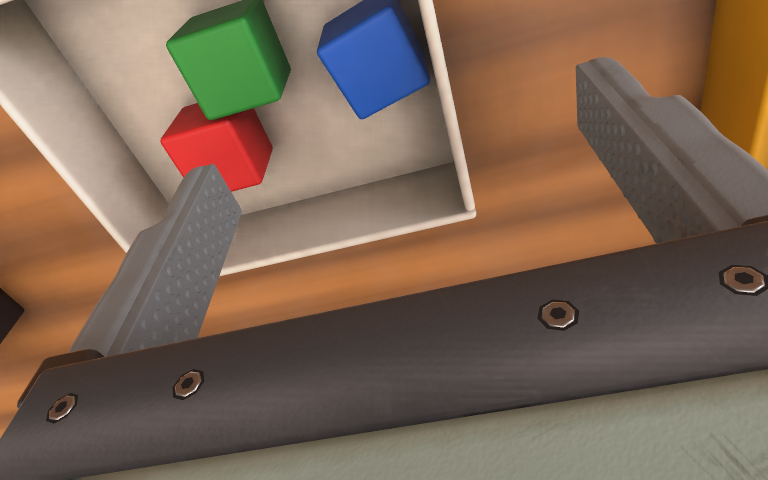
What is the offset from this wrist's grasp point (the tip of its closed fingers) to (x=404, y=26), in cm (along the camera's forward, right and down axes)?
(1.3, 0.5, -4.2)

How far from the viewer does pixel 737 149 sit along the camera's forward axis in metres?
0.090

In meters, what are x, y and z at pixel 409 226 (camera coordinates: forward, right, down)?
(0.200, 0.011, -0.006)

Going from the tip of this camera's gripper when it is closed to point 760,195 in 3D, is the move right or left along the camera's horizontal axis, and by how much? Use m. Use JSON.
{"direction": "right", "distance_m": 0.060}

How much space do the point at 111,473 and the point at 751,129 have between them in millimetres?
223

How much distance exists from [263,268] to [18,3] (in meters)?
0.157

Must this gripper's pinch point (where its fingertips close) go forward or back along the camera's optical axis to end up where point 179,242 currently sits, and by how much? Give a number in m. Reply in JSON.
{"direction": "back", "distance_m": 0.025}

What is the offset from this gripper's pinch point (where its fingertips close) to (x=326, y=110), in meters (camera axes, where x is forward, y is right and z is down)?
(0.059, -0.027, -0.026)

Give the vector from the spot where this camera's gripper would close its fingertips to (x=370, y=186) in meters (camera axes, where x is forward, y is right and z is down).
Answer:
(0.080, -0.009, 0.004)

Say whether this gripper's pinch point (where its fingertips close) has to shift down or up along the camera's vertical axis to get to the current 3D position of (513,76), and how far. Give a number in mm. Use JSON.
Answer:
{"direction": "up", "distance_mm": 40}

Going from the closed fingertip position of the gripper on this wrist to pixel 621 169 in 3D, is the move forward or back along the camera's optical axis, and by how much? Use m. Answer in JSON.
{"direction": "back", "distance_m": 0.034}

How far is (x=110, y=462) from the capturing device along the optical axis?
0.061 metres

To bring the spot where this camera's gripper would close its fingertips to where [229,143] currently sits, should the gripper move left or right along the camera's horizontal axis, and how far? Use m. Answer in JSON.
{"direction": "left", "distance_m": 0.061}

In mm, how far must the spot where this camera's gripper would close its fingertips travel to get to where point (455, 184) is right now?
69

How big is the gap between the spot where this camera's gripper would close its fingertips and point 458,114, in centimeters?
7.8

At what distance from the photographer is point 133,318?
0.104 m

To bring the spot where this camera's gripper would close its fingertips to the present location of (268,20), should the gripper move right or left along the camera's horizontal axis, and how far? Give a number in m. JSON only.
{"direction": "left", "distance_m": 0.045}

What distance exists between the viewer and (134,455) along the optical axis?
0.201 feet

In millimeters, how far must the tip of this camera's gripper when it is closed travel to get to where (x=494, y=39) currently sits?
81
